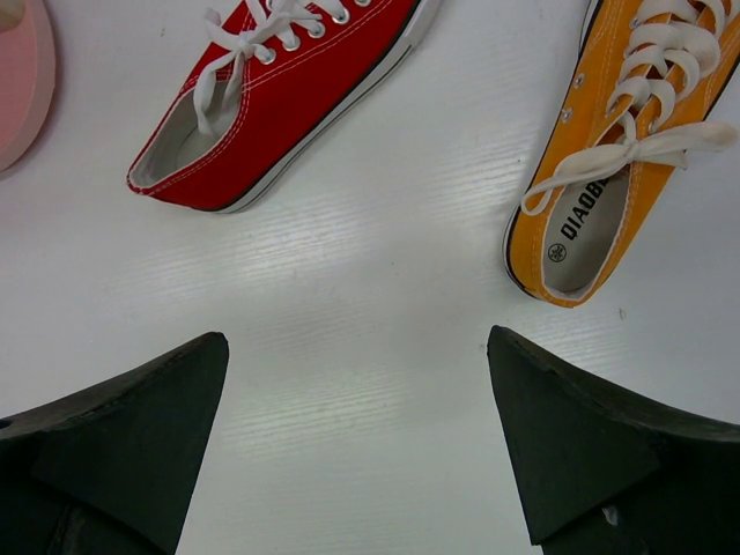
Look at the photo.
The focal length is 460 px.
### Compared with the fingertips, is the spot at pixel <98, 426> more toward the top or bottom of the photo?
The spot at pixel <98, 426> is closer to the bottom edge than the fingertips.

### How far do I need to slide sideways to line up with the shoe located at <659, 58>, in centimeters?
13.8 centimeters to the right, more or less.

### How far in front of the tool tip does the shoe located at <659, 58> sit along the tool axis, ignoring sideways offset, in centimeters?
13.1 centimeters forward.

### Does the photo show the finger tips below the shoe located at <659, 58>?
Yes.

